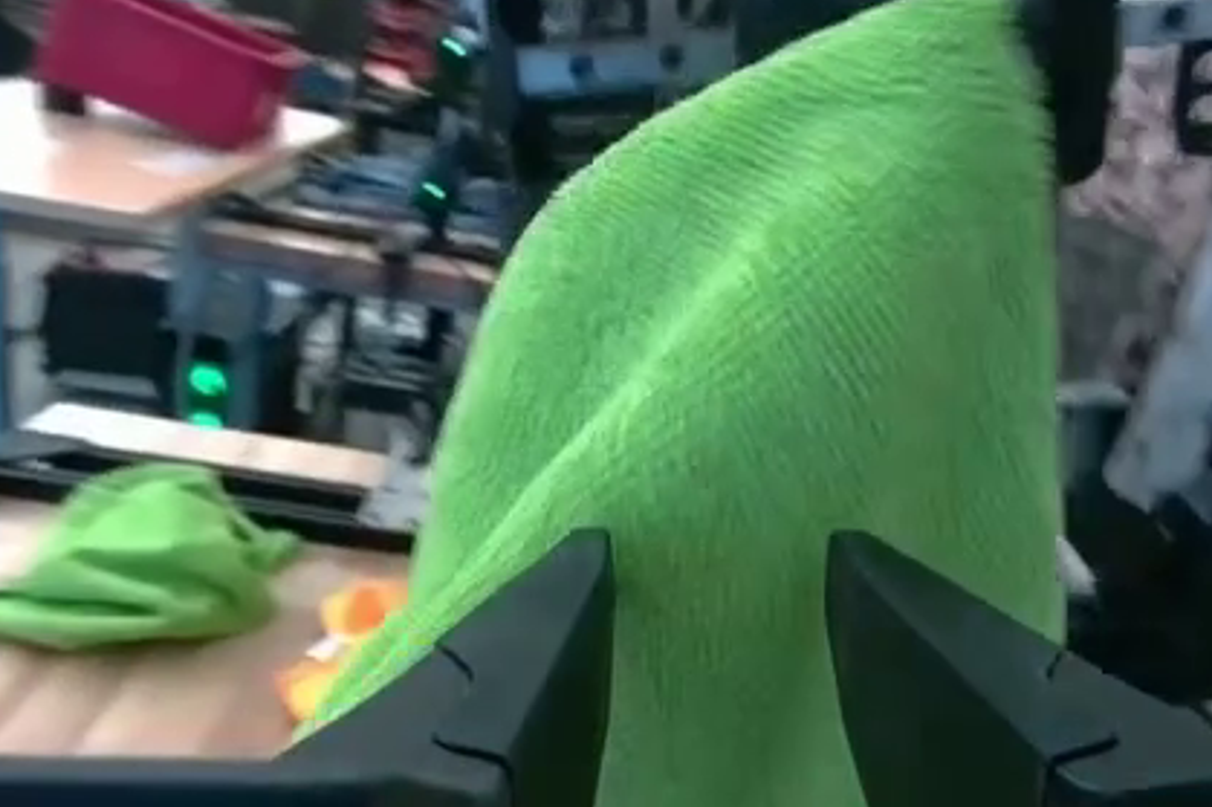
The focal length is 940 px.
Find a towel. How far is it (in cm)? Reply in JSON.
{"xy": [785, 383], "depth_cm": 11.1}
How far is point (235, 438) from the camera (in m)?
0.878
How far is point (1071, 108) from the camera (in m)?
0.188
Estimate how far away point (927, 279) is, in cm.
11.6
